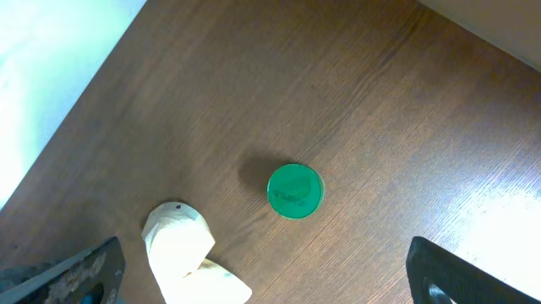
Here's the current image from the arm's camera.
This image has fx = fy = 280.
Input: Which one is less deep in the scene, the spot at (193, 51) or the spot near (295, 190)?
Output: spot near (295, 190)
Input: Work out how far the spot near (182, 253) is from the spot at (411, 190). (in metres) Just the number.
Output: 0.331
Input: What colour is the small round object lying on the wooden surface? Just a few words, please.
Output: Green
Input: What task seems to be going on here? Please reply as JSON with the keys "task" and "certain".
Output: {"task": "possibly reaching for an item on the wooden surface", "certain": false}
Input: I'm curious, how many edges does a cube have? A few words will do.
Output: Twelve edges
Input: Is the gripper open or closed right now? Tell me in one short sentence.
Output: The gripper is open, with its two fingers spread well apart.
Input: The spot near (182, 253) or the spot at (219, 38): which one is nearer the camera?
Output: spot near (182, 253)
